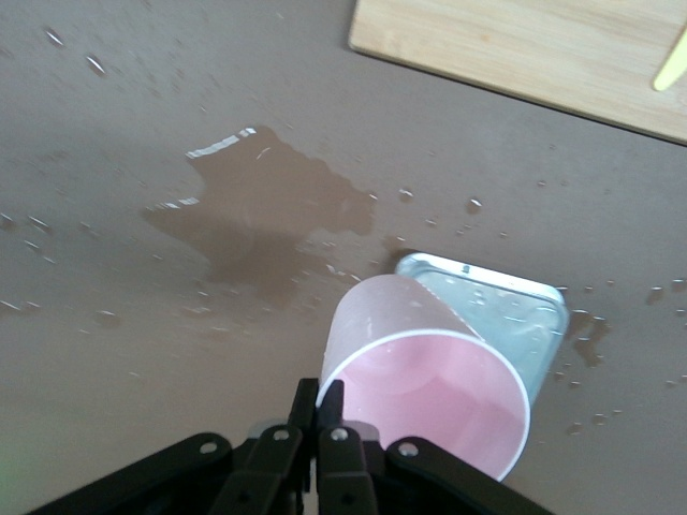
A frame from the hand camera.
[INFO] the scale @ (524, 309) depth (from camera): 33.9 cm
[INFO] camera-to-pixel (608, 363) distance: 39.3 cm
[INFO] the pink cup @ (429, 398) depth: 20.9 cm
[INFO] pixel (410, 426) vs pixel (651, 231) nearer: pixel (410, 426)
[INFO] the scale @ (524, 309) to pixel (157, 314) dist: 31.9 cm
[INFO] viewer distance to pixel (500, 329): 34.2 cm
[INFO] lens-to-pixel (323, 163) distance: 34.3 cm
